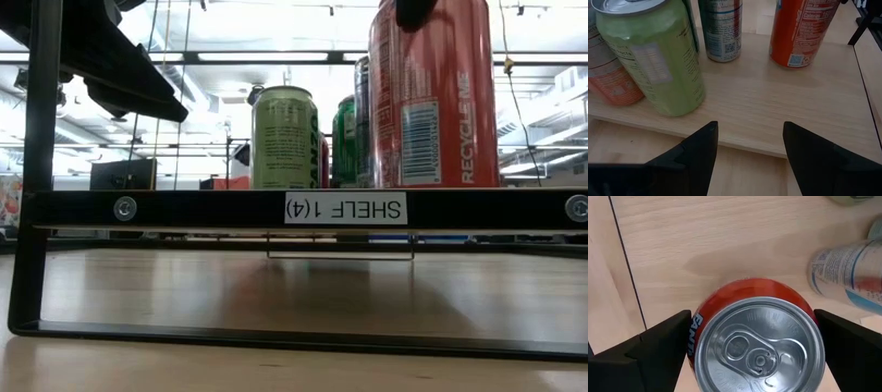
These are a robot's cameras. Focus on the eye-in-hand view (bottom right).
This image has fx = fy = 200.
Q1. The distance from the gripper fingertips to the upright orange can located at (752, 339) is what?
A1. 1.0 in

